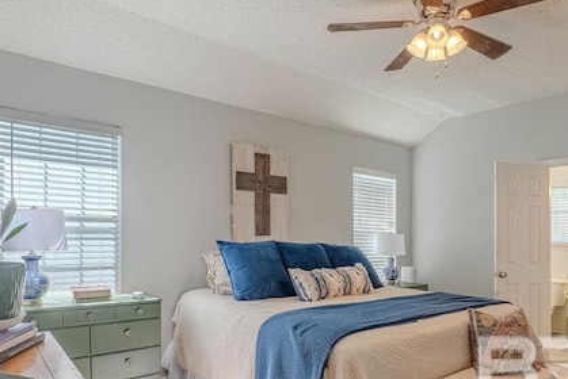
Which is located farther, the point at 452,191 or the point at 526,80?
the point at 452,191

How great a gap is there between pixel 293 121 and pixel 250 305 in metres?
2.29

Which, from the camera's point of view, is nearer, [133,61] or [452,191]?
[133,61]

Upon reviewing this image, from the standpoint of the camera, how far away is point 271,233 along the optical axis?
426 cm

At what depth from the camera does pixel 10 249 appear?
101 inches

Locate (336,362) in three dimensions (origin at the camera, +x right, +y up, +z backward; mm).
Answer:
(256, -830, -1951)

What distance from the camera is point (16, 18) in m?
2.90

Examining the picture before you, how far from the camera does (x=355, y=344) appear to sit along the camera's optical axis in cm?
202

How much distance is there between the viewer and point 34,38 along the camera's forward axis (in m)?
3.06

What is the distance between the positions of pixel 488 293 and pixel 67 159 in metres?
4.30

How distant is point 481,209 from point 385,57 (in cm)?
225

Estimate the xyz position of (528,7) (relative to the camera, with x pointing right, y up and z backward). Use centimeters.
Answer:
(157, 116, -271)

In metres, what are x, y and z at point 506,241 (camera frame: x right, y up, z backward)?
(2.25, -0.53, -4.08)

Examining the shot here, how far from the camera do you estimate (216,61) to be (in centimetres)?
360

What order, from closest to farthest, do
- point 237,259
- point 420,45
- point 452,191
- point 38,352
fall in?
point 38,352 → point 420,45 → point 237,259 → point 452,191

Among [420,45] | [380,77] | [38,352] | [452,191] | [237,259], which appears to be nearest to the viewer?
[38,352]

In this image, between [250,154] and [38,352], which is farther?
[250,154]

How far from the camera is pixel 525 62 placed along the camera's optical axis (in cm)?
353

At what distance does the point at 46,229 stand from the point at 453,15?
2.71m

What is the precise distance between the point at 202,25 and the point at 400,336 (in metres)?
2.46

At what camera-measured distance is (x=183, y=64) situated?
140 inches

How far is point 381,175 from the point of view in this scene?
5363 millimetres

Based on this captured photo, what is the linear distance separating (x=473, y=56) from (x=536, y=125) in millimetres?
1418
